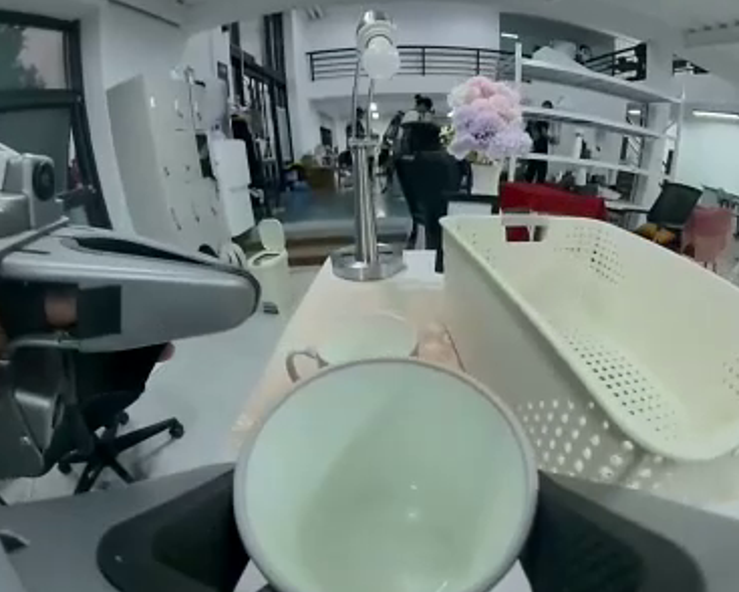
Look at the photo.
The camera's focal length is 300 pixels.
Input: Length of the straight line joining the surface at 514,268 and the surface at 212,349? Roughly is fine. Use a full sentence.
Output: Measured in 3D, the distance from the surface at 514,268 to the surface at 212,349 is 6 feet.
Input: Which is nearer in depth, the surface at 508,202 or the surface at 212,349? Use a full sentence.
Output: Of the surface at 508,202 and the surface at 212,349, the camera is closer to the surface at 212,349.
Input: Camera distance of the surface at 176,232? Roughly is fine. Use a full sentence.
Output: The camera sees the surface at 176,232 at a depth of 7 feet.
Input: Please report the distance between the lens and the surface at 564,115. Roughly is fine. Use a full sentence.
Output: From the viewpoint of this photo, the surface at 564,115 is 7 feet away.
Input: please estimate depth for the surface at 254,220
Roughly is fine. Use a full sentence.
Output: Looking through the camera, the surface at 254,220 is about 12 feet away.
